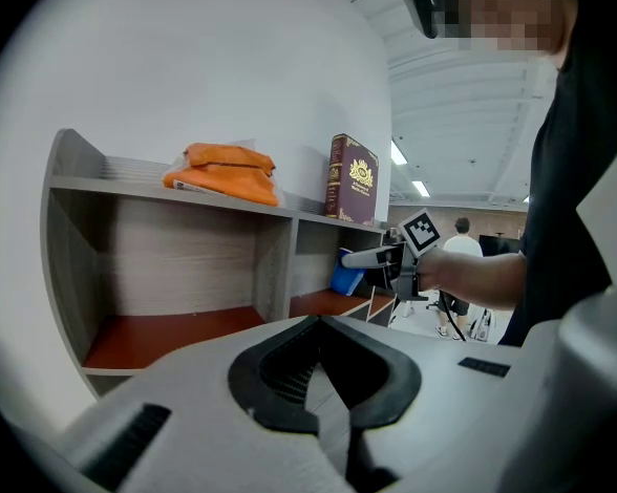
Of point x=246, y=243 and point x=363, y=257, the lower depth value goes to point x=363, y=257.
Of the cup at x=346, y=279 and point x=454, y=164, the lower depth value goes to the cup at x=346, y=279.
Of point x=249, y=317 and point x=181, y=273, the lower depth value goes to point x=181, y=273.
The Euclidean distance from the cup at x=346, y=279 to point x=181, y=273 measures 11.9in.
